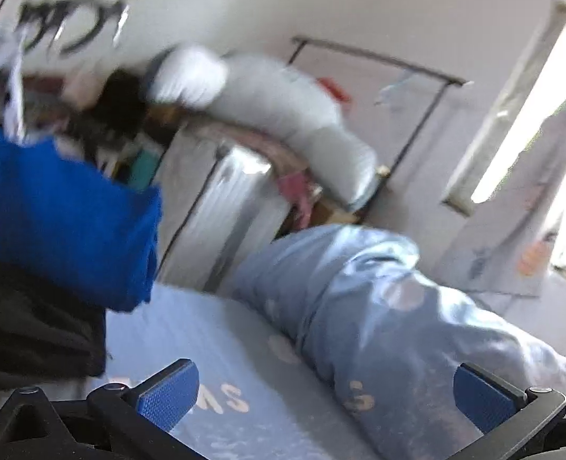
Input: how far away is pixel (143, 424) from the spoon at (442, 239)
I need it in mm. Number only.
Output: Can't see any spoon.
Input: Let me check the distance from the bed at (204, 338) to pixel (361, 178). I need it in mm. Number only.
Output: 697
